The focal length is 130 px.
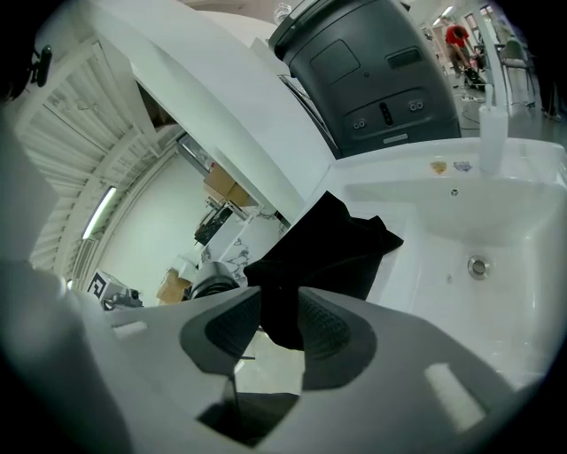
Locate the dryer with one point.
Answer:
(365, 75)

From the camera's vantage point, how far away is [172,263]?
3.077 metres

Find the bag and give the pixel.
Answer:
(284, 306)

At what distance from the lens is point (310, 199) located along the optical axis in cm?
40.5

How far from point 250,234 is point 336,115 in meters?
0.658

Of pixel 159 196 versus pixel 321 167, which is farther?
pixel 159 196

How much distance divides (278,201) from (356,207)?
0.292 metres

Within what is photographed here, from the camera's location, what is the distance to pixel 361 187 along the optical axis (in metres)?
0.327

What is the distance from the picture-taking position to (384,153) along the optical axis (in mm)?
293

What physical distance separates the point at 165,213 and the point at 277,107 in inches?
158.72

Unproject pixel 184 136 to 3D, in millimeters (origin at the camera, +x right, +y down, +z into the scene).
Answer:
(-1478, -1342, 1586)

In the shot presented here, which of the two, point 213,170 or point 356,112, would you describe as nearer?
point 356,112

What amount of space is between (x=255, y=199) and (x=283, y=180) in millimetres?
1079

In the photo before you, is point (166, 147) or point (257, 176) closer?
point (257, 176)

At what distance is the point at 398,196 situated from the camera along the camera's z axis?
260mm

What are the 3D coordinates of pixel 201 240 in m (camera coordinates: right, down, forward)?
(-0.843, 0.178, 1.302)

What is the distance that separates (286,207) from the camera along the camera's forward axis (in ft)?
1.719

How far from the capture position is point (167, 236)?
3.001 metres

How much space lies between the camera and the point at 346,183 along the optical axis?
14.17 inches
